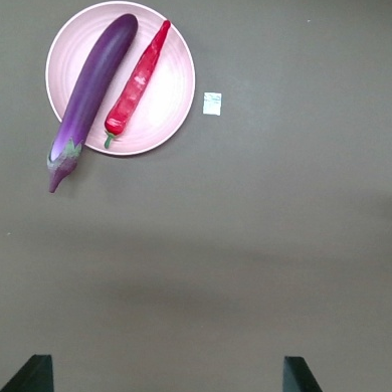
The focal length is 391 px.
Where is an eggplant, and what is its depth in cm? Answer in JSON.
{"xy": [90, 92], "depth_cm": 50.0}
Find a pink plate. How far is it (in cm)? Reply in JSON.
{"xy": [174, 92], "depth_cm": 53.7}
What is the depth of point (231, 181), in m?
0.564
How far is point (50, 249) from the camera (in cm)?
57.0
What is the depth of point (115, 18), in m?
0.517
